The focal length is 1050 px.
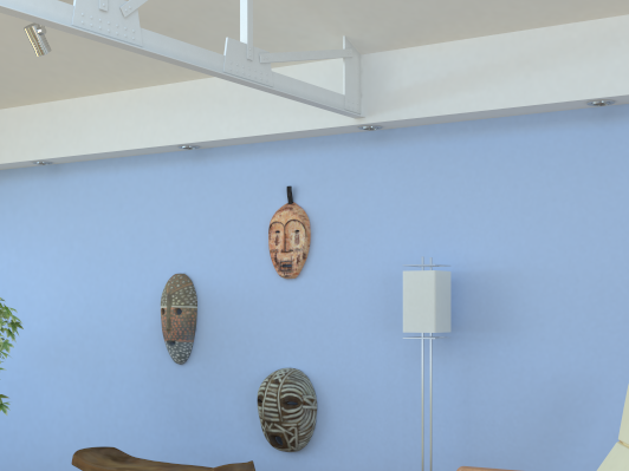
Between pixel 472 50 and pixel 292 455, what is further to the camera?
pixel 292 455

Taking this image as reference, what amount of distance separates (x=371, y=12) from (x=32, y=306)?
3191mm

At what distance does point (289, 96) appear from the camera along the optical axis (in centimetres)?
481

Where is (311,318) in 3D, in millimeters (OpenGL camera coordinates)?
(-16, -451, -5685)

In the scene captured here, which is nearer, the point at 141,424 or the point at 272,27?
the point at 272,27

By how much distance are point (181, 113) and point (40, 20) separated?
2436 mm

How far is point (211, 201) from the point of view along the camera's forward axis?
6.11 m

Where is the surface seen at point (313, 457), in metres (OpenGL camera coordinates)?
(0.00, -1.21, -5.62)

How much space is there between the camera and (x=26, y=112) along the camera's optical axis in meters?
6.69

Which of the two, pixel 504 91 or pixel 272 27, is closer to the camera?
pixel 504 91

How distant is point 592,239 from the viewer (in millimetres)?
4866

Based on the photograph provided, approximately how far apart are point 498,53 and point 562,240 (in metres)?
0.92

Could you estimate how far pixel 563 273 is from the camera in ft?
16.2

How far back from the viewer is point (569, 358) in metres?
4.89

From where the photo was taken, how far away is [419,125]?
17.7ft

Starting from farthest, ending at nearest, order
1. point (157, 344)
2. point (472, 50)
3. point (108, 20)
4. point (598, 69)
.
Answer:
point (157, 344) > point (472, 50) > point (598, 69) > point (108, 20)

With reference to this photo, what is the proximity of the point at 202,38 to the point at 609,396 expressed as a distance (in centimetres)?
273

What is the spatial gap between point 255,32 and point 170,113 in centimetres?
90

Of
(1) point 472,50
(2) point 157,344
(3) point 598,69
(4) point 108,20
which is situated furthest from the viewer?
(2) point 157,344

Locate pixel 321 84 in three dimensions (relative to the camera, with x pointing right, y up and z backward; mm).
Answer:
(34, 779, -5500)

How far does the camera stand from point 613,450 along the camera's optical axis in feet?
13.8

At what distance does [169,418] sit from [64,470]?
0.96 meters

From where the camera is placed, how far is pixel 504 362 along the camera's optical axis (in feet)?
16.6
